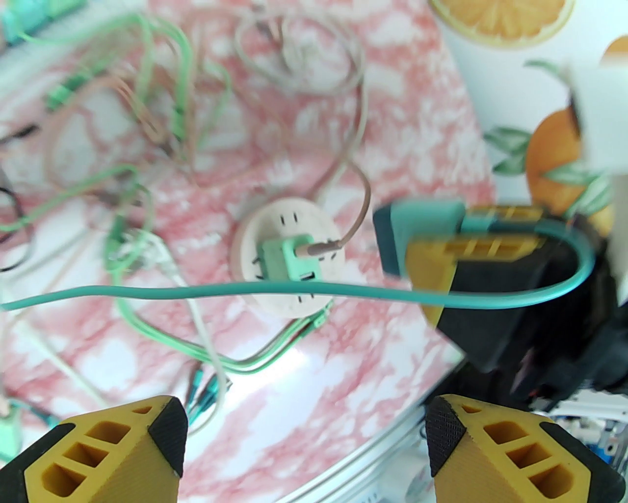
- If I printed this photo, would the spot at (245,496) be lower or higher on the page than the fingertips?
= lower
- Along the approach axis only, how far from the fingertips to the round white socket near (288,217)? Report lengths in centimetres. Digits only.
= 19.7
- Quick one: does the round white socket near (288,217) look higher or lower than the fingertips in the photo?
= higher
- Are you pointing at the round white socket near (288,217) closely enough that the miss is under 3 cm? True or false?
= true
